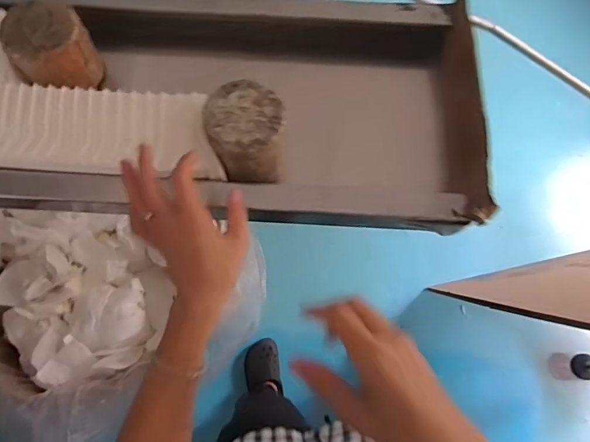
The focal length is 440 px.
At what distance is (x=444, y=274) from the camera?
4.894ft

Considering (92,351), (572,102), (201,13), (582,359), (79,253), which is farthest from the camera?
(572,102)

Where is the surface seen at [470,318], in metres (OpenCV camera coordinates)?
(0.564, 0.314, 1.419)

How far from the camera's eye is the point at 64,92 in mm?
521

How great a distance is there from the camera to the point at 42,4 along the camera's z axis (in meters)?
0.552

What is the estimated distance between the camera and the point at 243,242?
0.442 m

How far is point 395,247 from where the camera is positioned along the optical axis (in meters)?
1.534

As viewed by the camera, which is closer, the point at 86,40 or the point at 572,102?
the point at 86,40

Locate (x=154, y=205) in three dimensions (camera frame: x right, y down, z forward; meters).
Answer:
(-0.133, -0.015, 0.417)

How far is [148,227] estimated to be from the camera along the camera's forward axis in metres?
0.424

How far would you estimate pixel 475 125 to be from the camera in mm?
519

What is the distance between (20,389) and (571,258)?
1478 millimetres

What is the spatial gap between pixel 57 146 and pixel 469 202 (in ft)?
1.573

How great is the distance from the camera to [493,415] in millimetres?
1416

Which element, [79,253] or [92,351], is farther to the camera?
[79,253]

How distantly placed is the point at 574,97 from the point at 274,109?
1695 millimetres

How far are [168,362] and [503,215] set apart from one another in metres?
1.573

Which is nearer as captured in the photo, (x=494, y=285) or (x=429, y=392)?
(x=429, y=392)

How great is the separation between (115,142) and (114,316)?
521 millimetres

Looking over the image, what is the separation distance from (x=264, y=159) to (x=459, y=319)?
1.154 meters

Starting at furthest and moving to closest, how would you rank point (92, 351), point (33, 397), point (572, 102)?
point (572, 102) → point (92, 351) → point (33, 397)

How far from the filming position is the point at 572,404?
140.2cm

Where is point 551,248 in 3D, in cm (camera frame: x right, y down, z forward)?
(97.2, 10.3, 166.9)
